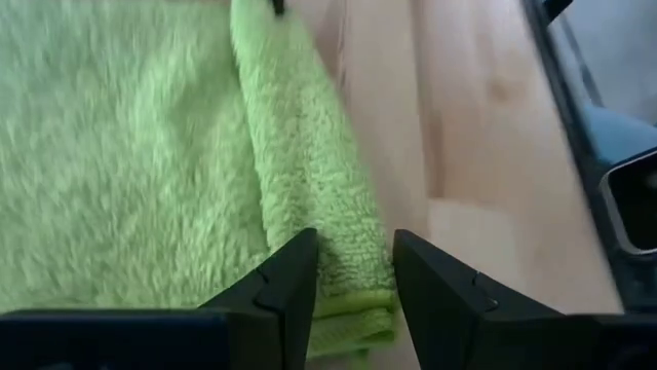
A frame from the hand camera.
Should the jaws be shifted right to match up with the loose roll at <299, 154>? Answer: no
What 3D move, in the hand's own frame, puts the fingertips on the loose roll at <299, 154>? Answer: left by 2.2 cm, up by 2.6 cm, forward by 2.0 cm
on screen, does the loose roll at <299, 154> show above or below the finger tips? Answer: above
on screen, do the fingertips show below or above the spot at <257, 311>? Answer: above
